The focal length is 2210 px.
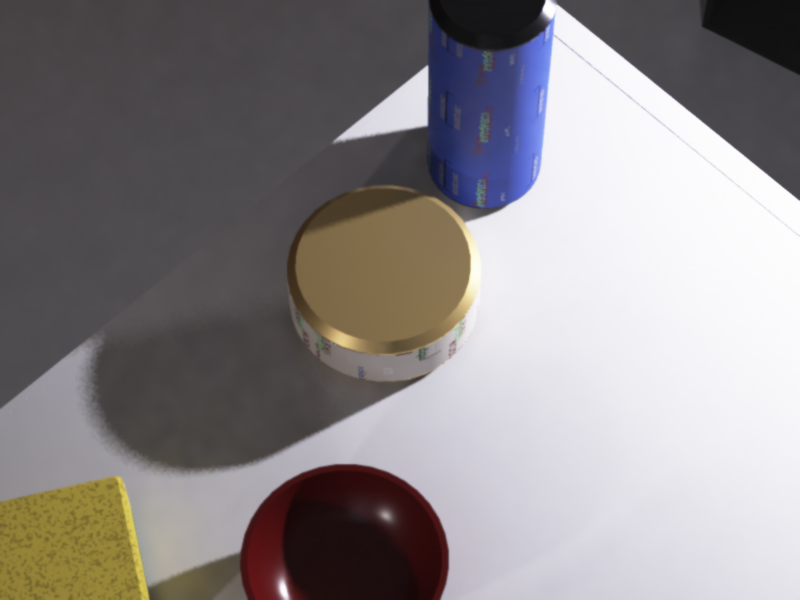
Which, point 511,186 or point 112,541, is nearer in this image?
point 112,541

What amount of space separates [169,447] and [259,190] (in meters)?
1.728

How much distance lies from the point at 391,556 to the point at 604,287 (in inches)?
6.41

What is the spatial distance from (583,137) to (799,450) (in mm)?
184

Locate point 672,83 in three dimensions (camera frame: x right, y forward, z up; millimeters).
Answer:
(339, 2746, 270)

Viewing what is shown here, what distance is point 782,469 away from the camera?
952mm

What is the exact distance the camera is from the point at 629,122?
3.406ft

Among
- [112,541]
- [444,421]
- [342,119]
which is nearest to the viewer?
[112,541]

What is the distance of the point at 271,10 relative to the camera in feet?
9.194

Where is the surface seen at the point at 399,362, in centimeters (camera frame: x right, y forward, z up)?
(0.0, 95.3, -2.7)

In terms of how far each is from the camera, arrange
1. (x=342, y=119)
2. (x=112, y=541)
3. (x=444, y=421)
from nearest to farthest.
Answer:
1. (x=112, y=541)
2. (x=444, y=421)
3. (x=342, y=119)

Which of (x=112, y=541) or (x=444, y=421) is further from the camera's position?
(x=444, y=421)

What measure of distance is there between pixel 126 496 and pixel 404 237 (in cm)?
16.8

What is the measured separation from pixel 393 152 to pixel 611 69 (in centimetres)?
11.4

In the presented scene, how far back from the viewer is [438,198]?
3.342ft

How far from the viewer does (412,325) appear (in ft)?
3.108

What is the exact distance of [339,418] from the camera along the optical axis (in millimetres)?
965

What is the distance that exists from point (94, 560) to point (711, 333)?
0.958ft

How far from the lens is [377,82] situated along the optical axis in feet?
9.018

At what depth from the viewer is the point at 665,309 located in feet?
3.249

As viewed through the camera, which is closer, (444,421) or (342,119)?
(444,421)

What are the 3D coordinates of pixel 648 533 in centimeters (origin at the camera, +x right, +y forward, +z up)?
(10.6, 93.8, -9.9)

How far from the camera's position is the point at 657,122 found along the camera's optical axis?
103.8 cm
